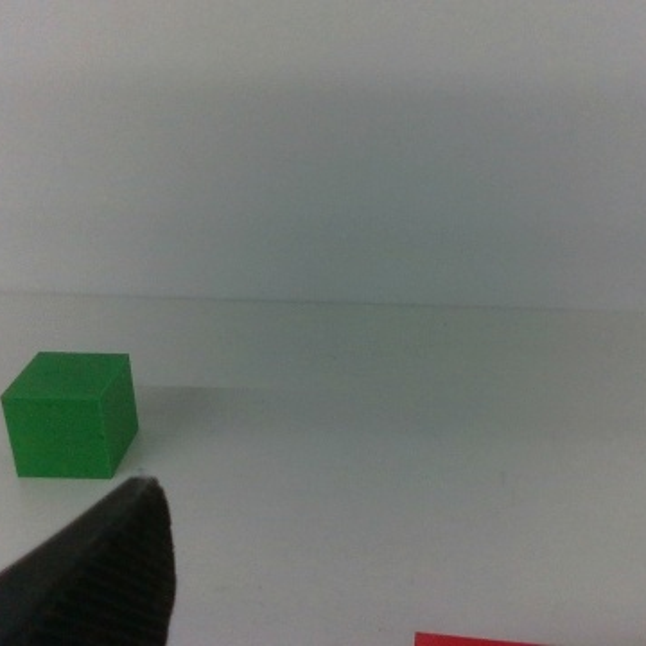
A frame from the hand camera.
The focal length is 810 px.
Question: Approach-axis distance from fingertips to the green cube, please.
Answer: 0.276 m.

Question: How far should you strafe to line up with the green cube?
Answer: Left by 0.165 m.

